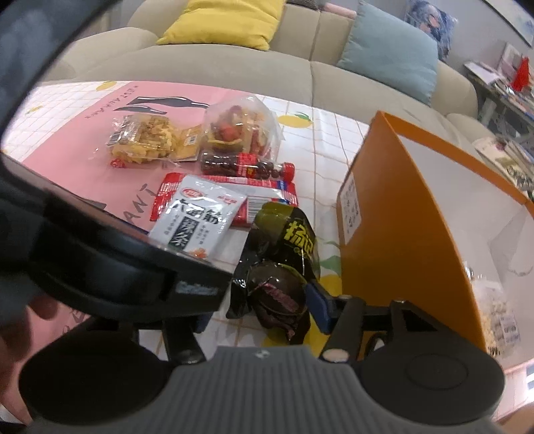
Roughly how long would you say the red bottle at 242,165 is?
3.9 inches

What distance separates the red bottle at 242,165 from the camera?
9.7 inches

